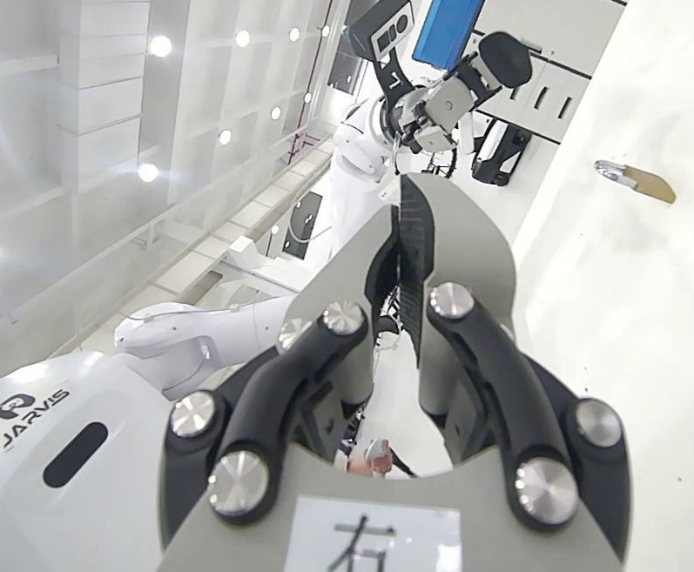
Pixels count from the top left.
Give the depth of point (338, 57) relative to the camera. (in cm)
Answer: approximately 571.0 cm
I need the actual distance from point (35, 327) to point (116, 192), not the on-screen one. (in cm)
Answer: approximately 143.0 cm
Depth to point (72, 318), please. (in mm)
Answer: approximately 4313 mm
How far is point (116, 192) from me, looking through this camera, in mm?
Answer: approximately 4017 mm
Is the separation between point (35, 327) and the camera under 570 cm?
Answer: yes
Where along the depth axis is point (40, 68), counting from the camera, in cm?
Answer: approximately 275.8 cm
